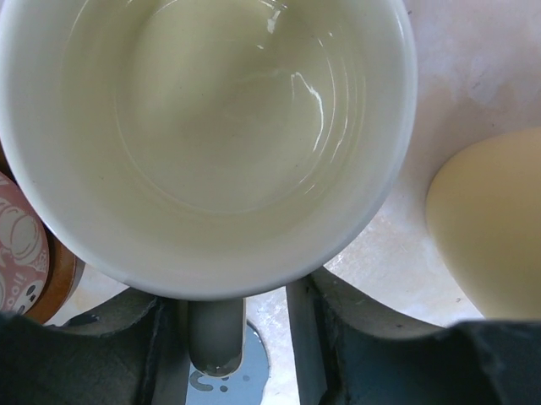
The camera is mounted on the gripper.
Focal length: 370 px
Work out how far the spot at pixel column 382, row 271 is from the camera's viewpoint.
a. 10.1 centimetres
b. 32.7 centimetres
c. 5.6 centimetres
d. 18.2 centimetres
d
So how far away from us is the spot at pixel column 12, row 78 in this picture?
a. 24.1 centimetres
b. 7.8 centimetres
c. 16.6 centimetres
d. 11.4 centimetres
b
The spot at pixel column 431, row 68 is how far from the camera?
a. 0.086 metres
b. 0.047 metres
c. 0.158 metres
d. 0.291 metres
c
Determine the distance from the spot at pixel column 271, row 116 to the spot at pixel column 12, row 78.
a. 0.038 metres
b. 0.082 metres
b
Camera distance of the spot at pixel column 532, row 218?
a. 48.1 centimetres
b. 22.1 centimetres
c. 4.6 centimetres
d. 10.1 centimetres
d
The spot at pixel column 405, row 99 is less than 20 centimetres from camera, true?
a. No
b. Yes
b
